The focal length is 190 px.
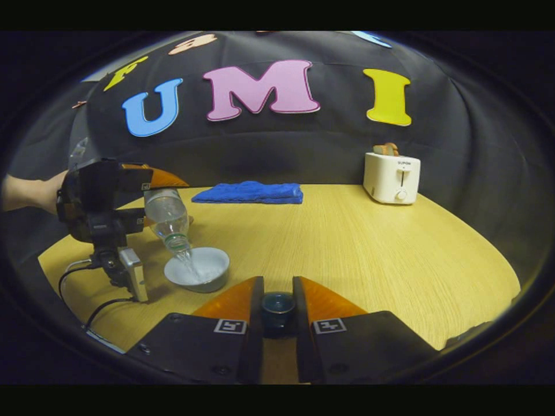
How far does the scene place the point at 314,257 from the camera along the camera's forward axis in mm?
287

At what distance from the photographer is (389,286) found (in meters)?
0.198

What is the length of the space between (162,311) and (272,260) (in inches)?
7.63

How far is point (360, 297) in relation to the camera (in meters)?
0.192

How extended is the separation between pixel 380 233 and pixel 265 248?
0.239 m

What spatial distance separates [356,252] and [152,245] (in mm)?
413

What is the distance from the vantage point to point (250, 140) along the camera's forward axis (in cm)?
61.9

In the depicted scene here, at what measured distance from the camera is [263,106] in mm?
552

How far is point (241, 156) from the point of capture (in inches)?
25.79

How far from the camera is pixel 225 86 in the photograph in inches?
20.53

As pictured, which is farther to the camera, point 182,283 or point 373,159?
point 373,159

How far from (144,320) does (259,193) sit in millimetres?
495

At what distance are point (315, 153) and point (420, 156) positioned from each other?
0.462 metres

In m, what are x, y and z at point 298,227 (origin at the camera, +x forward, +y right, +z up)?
(0.394, 0.044, -0.049)

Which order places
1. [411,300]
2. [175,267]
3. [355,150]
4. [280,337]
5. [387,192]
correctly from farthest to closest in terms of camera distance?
[355,150] > [387,192] > [175,267] > [411,300] > [280,337]

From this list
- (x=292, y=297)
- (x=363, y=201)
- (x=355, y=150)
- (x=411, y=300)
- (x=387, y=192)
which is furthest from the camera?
(x=355, y=150)

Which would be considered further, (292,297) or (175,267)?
(175,267)

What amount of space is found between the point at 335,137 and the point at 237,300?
0.654m

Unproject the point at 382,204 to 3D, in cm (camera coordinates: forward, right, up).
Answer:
(49.5, 31.7, 1.3)

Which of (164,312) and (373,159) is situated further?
(373,159)

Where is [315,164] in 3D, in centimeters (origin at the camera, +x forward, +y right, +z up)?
(66.5, 14.2, 18.3)

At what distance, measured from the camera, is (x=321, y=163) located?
661 millimetres

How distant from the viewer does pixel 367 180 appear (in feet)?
1.984
